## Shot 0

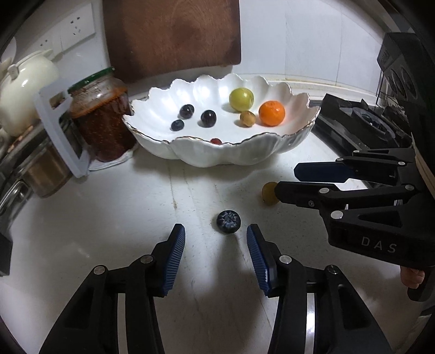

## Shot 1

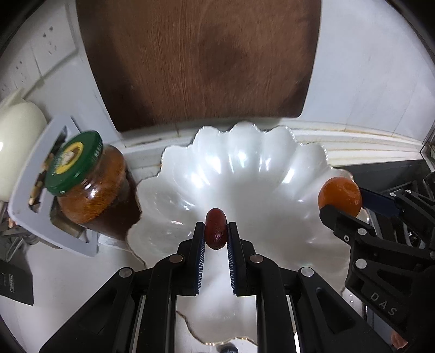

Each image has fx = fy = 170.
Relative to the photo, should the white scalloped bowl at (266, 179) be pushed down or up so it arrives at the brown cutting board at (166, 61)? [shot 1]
up

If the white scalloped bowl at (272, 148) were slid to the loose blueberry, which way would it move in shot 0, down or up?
down

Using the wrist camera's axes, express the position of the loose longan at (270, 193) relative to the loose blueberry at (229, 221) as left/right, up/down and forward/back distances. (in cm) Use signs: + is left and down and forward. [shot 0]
[-4.2, -2.3, 1.5]

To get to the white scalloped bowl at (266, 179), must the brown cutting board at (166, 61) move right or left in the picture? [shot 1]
right

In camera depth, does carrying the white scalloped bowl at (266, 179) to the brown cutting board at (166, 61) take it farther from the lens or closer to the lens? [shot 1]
closer

